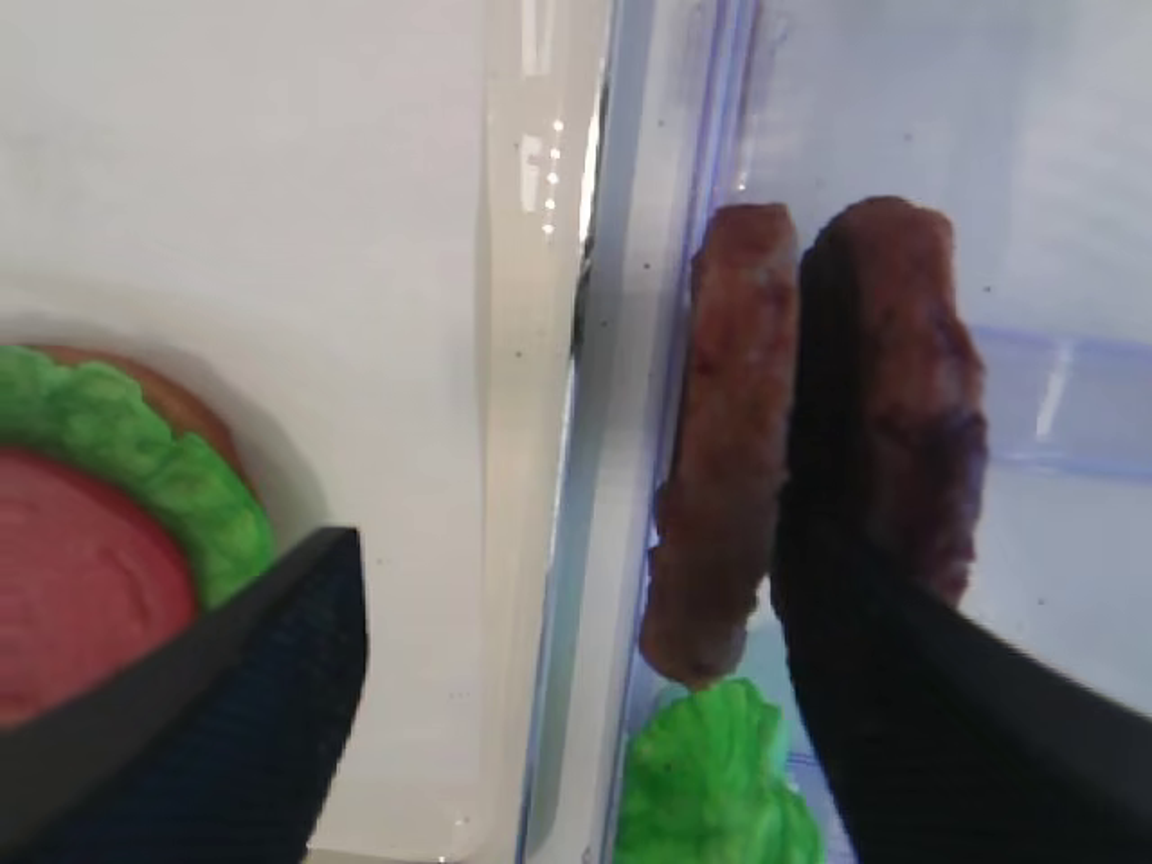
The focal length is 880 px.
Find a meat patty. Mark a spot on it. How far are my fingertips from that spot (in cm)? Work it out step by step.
Where the fingertips would meet: at (577, 583), depth ~ 12.2 cm
Meat patty: at (717, 494), depth ~ 12.4 cm
Ahead = object depth - fingertip depth = 12.4 - 12.2 = 0.2 cm
Right of the fingertips ~ 2.0 cm
Down from the fingertips ~ -1.2 cm
Straight-line distance = sqrt(ahead**2 + right**2 + down**2) = sqrt(0.2**2 + 2.0**2 + (-1.2)**2) = 2.3 cm
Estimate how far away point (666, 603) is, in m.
0.134
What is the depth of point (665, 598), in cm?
13.4
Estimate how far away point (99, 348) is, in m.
0.218
